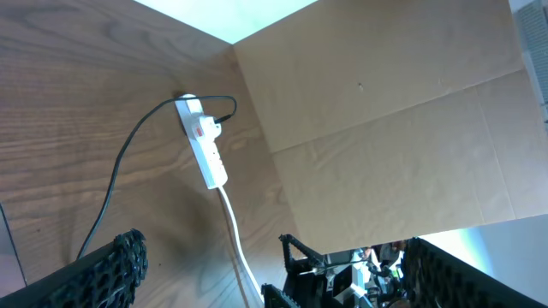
Can you estimate how far the cardboard wall at (386,111) is from the point at (453,171)? (in cm) 26 centimeters
The point at (116,32) vs the cardboard wall at (386,111): is the first one nearer the camera? Answer yes or no. yes
Is the point at (135,214) set back farther from the camera than the point at (453,171)? Answer yes or no. no
which one is more distant the point at (81,293) or the point at (210,18) the point at (210,18)
